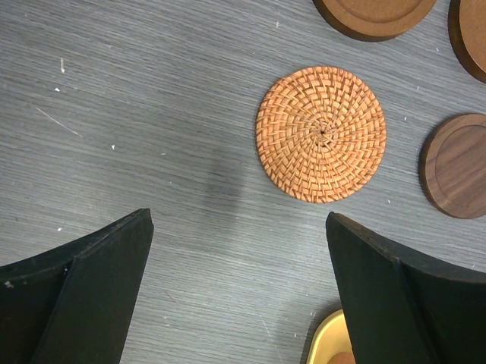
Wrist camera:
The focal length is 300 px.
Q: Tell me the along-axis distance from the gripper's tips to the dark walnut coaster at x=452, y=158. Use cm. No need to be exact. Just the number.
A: 9
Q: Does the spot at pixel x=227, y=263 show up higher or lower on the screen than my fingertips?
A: lower
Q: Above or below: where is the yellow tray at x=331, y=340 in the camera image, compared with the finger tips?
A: below
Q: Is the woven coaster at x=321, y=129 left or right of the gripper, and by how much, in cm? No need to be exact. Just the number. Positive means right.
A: 6
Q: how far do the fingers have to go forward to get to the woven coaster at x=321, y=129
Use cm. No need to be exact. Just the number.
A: 10
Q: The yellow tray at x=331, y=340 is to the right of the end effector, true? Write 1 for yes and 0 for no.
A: 1
